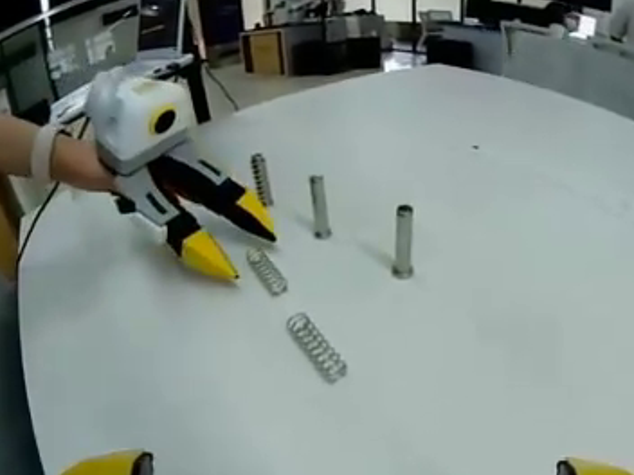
<question>I'd like the distance from the camera to the point at (168, 324). (Unit: centimetres) Leave out the unit.</question>
<answer>27.4</answer>
<question>I'd like the distance from the camera to the point at (107, 170). (Unit: centimetres) Leave out the unit.</question>
<answer>29.0</answer>
<question>I'd like the distance from the camera to the point at (215, 258). (Unit: centimetres) Leave out the unit.</question>
<answer>29.0</answer>
<question>I'd like the distance from the camera to the point at (595, 42). (Unit: centimetres) Leave out the unit.</question>
<answer>88.8</answer>
<question>I'd like the distance from the camera to the point at (485, 233). (Unit: centimetres) Leave out the unit.</question>
<answer>32.7</answer>
<question>I'd like the distance from the camera to the point at (222, 31). (Unit: centimetres) Leave out the unit.</question>
<answer>508.2</answer>
